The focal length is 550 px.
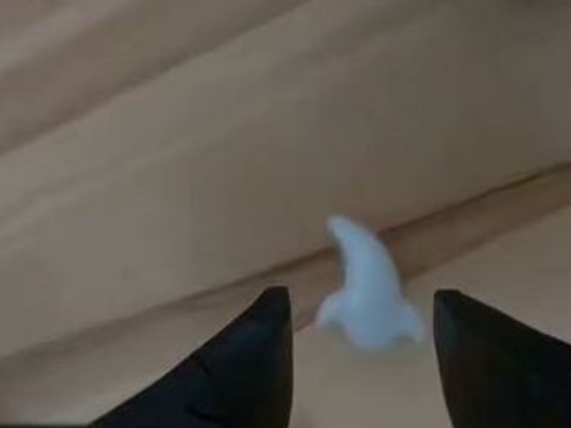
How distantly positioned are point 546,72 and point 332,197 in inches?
2.20

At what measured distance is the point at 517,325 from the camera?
8.5 centimetres

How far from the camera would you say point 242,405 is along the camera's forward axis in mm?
64

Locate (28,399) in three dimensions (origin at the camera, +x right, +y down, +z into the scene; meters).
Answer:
(-0.071, 0.051, 0.156)

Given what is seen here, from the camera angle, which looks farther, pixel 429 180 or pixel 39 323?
pixel 39 323

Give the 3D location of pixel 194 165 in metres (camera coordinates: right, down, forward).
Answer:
(-0.022, -0.012, 0.136)

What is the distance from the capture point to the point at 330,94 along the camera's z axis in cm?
12.7

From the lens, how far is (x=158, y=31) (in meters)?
0.131

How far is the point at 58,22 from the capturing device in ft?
0.440

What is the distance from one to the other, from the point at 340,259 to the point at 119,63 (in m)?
0.070

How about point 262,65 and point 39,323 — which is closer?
point 262,65

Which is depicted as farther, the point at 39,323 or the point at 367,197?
the point at 39,323

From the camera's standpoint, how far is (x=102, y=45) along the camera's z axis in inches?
5.25

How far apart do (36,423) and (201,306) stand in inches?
2.39

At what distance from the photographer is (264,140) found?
0.132 m

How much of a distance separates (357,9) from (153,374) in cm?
10.5

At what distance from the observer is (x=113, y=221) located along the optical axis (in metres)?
0.142

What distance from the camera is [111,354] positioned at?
149 mm

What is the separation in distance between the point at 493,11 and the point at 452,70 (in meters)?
0.015

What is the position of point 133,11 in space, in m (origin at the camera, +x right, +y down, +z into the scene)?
(-0.035, -0.047, 0.131)

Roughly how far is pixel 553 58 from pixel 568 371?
0.252 ft
